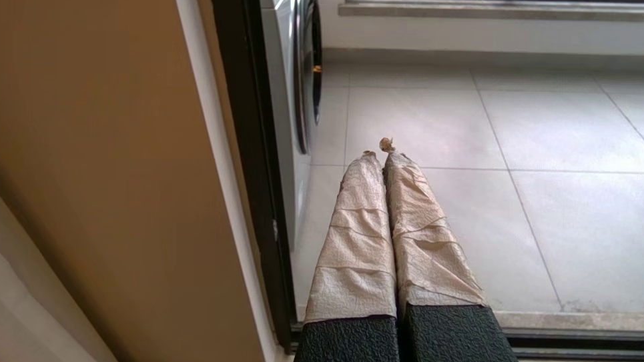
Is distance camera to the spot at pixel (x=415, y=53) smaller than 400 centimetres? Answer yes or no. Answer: Yes
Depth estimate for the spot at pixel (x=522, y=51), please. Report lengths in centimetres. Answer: The depth is 196.3 centimetres.
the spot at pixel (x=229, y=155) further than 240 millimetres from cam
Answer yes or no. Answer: Yes
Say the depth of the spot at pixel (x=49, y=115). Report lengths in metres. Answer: Somewhere near 0.456 metres.
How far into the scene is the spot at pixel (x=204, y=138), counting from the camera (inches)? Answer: Looks like 18.6 inches.
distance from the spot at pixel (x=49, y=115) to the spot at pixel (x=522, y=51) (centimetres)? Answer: That's roughly 200.0 centimetres.
